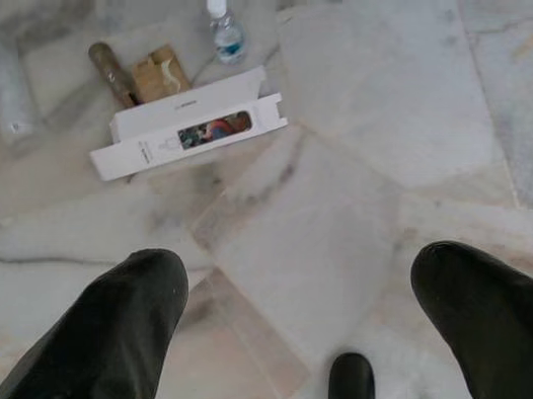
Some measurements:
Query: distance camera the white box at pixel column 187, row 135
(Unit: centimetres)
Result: 71 cm
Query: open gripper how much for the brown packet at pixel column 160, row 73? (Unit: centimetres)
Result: 9 cm
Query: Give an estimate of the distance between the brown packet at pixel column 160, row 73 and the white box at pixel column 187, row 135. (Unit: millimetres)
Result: 142 mm
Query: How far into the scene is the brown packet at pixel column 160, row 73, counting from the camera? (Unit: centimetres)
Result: 75 cm
